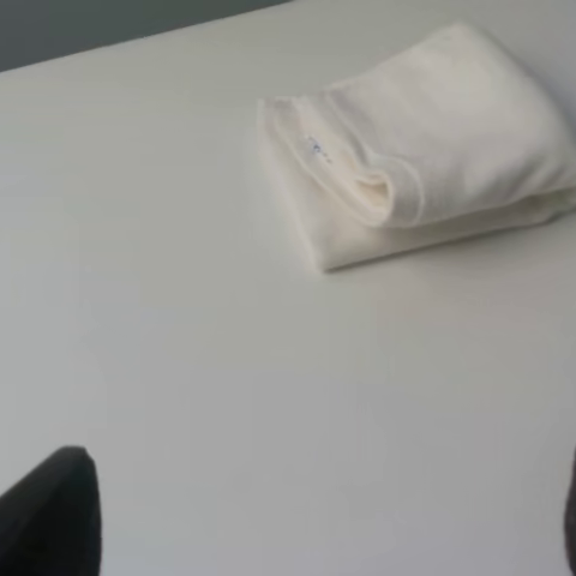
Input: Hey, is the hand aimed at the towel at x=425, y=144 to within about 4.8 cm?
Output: no
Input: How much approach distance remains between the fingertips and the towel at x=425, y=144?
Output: about 39.7 cm
